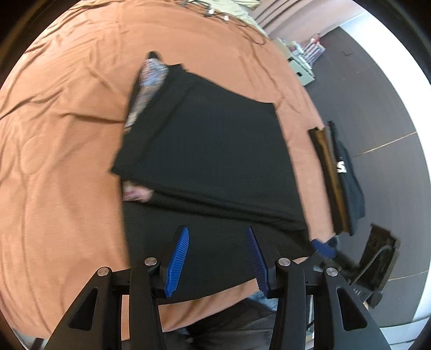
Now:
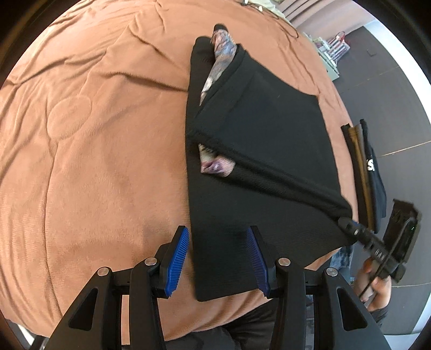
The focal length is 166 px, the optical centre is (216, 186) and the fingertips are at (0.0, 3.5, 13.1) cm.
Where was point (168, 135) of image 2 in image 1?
[107, 166]
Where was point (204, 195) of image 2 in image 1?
[135, 218]
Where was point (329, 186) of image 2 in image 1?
[275, 200]
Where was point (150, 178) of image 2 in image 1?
[94, 204]
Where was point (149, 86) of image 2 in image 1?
[94, 122]
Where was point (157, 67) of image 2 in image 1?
[101, 101]
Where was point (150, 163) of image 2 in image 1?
[94, 192]
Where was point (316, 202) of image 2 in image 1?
[257, 219]
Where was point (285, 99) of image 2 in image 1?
[231, 113]
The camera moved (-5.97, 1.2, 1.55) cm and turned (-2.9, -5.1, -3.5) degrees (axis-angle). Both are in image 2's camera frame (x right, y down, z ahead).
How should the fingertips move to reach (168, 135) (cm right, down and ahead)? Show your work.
In image 1: (107, 166)
Lens distortion: too large to triangulate
Depth by eye: about 15.1 cm
Right of the camera: about -4.7 cm
Down from the camera: about -4.9 cm
From the fingertips = (right, down, depth) - fingertips = (-4.7, -4.9, 15.1) - (0.0, 3.5, 13.1) = (-4.7, -8.4, 2.0) cm
Between the fingers? no
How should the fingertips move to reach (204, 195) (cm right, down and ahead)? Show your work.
In image 1: (135, 218)
Lens distortion: too large to triangulate
Depth by eye: about 14.5 cm
Right of the camera = (x - centre x) * depth / focal length = (204 - 216) * 14.5 / 166 = -1.0 cm
Down from the camera = (y - centre y) * depth / focal length = (195 - 186) * 14.5 / 166 = 0.8 cm
From the fingertips = (right, down, depth) - fingertips = (-1.0, 0.8, 14.5) - (0.0, 3.5, 13.1) = (-1.0, -2.7, 1.4) cm
Between the fingers? no
